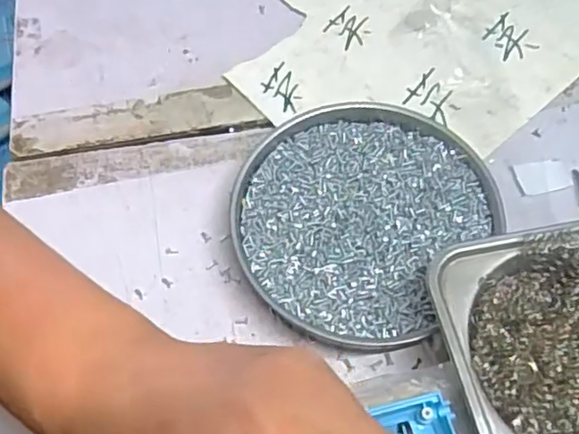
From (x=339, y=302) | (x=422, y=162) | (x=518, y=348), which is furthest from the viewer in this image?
(x=422, y=162)

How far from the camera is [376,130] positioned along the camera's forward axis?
352 millimetres

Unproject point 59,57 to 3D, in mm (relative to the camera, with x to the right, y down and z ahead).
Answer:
(-149, -103, 398)

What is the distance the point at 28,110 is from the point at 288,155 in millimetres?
163

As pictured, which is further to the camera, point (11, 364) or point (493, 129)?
point (493, 129)

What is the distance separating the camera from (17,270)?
0.783 ft

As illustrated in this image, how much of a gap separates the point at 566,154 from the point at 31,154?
312 millimetres

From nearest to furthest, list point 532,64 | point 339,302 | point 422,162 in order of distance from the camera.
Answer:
point 339,302 → point 422,162 → point 532,64

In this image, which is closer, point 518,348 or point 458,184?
point 518,348

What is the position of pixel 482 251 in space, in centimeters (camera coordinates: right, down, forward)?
(9.0, 1.6, 28.6)

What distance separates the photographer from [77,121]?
36.8 cm

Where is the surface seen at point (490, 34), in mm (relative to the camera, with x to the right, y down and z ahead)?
(129, -117, 395)

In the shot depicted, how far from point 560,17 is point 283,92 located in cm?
19.1

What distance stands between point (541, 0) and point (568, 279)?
221 mm

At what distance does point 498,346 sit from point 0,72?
73.0 cm

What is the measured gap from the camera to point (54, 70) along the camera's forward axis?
0.392 metres

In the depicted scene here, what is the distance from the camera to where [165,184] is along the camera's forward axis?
0.354m

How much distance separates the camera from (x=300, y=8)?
413 mm

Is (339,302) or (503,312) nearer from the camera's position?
(503,312)

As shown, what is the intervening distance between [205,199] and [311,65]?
111mm

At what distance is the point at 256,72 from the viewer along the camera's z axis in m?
0.380

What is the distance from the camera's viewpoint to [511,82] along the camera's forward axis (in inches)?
14.87

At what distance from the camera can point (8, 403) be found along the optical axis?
0.711 feet
